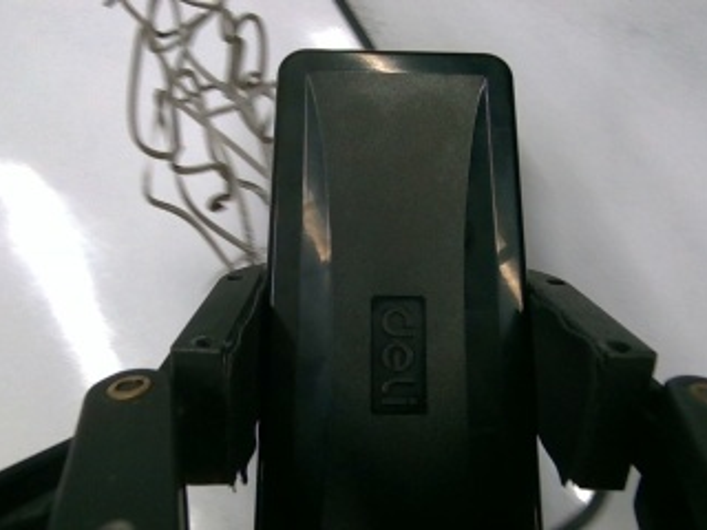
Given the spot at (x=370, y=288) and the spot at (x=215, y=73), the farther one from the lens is the spot at (x=215, y=73).
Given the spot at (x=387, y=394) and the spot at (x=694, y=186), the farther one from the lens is the spot at (x=694, y=186).
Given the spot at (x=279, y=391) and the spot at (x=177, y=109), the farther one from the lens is the spot at (x=177, y=109).
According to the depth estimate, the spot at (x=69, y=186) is 120 mm from the camera.
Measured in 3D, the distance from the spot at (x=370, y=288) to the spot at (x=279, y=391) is 22 mm.
